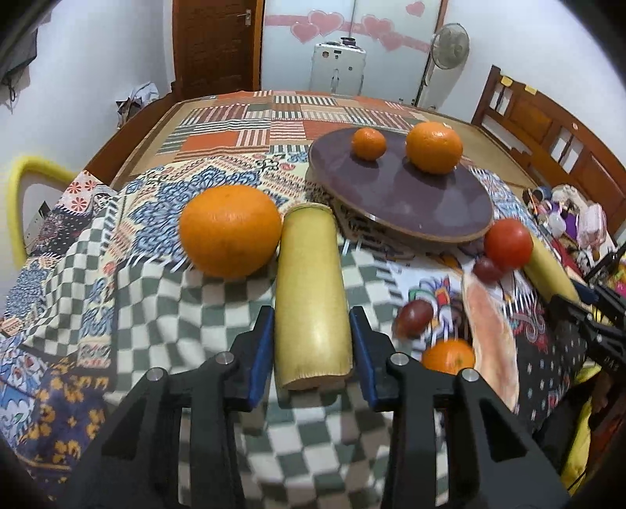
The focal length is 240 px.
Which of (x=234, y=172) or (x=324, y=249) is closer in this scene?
(x=324, y=249)

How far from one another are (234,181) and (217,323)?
0.143 meters

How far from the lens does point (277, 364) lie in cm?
9.7

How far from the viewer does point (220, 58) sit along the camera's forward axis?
1704 millimetres

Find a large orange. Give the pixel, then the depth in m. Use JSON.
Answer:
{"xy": [230, 230], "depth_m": 0.117}

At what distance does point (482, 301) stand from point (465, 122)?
174.2 cm

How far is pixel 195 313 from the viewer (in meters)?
0.128

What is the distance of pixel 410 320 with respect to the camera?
12.3 centimetres

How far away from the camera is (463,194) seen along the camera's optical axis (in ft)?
0.716

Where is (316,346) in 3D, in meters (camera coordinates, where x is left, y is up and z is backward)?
(-0.001, -0.038, -0.092)

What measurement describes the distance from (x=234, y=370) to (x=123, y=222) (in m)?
0.183

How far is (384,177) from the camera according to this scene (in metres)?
0.226

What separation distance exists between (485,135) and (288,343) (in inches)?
69.75

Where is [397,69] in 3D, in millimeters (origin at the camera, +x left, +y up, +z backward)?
(-737, 1603, -1558)

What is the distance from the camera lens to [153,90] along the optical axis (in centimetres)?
114.3

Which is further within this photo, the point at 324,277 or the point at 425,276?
the point at 425,276

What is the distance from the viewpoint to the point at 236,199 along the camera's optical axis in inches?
4.98

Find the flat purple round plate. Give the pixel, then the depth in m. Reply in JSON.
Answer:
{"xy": [411, 200], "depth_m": 0.207}
